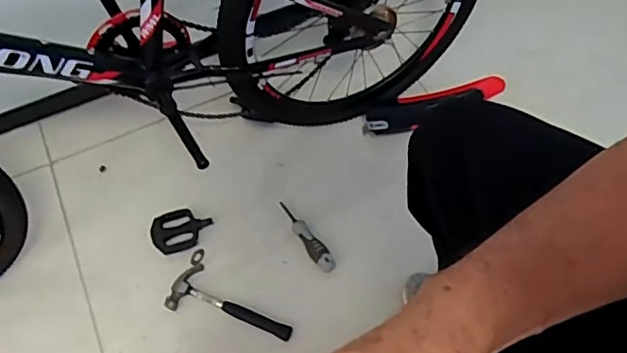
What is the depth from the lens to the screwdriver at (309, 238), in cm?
105.1
